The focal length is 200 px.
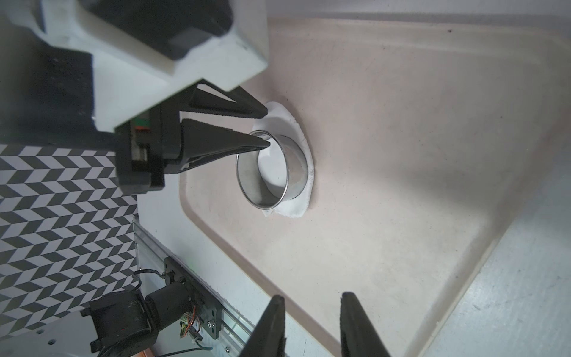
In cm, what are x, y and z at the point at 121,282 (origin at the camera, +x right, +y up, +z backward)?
(-56.2, -29.8, -64.9)

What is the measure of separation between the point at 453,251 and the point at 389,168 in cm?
6.6

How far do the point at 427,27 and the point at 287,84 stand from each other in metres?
0.11

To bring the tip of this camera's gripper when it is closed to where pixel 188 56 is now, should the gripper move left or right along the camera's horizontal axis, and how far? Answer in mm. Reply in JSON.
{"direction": "left", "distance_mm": 41}

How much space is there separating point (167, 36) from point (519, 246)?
19.8cm

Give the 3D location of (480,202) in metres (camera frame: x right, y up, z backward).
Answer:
(0.117, -0.011, -0.125)

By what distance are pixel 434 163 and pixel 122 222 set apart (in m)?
0.76

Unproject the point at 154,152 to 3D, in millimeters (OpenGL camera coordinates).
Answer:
(-82, 17, -118)

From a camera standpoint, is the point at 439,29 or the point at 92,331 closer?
the point at 439,29

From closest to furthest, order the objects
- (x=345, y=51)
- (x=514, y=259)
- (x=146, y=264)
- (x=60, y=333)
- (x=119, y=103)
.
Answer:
1. (x=119, y=103)
2. (x=514, y=259)
3. (x=345, y=51)
4. (x=60, y=333)
5. (x=146, y=264)

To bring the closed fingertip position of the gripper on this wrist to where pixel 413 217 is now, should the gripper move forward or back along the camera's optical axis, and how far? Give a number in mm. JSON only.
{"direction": "forward", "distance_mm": 53}

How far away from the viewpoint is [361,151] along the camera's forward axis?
16.1 centimetres

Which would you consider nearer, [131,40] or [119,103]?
[131,40]

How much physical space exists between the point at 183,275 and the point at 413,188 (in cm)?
41.7

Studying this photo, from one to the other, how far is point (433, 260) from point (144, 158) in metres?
0.20

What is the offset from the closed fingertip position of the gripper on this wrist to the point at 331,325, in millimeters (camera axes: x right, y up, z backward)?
(33, -83, -108)

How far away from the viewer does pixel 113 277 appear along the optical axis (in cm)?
62.7

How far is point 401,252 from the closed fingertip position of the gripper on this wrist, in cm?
10.0

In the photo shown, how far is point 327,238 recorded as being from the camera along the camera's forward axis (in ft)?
0.62

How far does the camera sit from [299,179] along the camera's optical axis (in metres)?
0.19

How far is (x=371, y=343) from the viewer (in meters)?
0.06

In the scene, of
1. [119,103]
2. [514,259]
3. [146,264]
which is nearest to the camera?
[119,103]

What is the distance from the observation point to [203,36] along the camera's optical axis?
6.3cm

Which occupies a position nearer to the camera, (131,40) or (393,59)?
(131,40)

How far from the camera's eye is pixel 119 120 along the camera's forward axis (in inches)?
3.79

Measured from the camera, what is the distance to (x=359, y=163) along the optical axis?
163 millimetres

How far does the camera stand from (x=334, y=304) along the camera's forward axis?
0.646 ft
